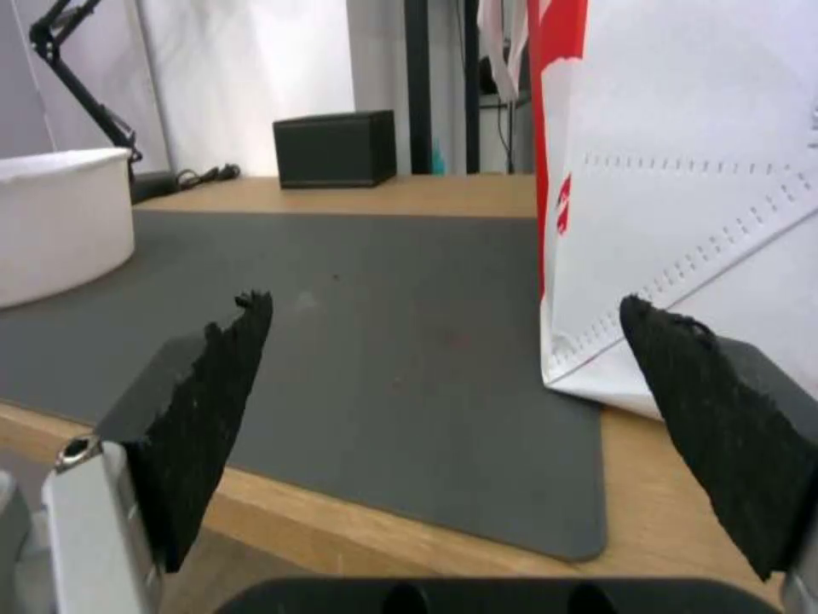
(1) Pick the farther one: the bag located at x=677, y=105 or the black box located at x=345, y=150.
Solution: the black box
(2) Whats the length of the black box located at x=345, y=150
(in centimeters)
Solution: 23 centimeters
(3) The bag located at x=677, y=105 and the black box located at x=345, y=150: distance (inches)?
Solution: 25 inches
